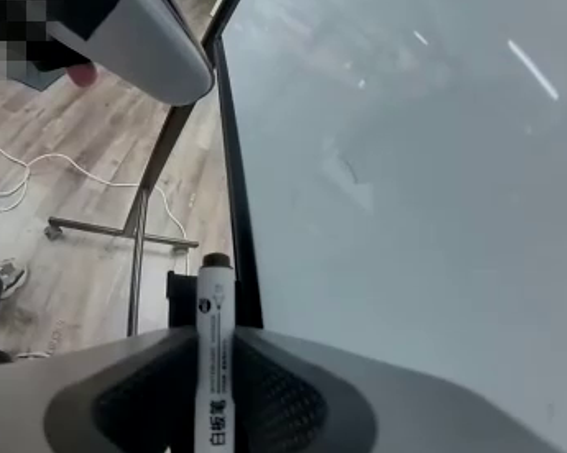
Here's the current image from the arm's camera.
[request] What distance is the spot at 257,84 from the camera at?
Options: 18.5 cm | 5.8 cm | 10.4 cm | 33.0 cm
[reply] 18.5 cm
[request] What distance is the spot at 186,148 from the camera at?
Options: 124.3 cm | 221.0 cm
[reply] 124.3 cm
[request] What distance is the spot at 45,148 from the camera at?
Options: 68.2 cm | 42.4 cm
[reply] 68.2 cm
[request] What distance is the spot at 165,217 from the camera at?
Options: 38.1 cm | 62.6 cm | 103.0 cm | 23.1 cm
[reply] 103.0 cm
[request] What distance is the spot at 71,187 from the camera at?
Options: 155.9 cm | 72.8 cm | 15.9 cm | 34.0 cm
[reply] 72.8 cm
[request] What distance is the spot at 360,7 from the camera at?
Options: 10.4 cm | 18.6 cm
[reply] 10.4 cm
